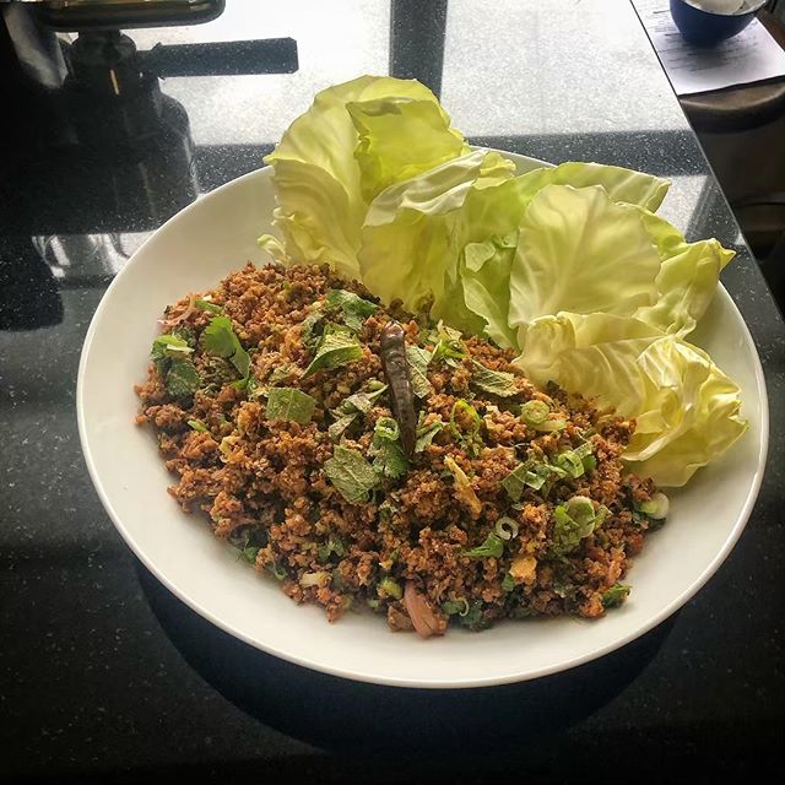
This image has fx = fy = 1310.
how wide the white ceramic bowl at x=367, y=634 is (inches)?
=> around 10 in
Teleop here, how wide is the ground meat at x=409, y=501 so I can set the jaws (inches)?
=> around 5 in
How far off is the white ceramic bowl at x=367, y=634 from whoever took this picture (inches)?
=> around 20 in
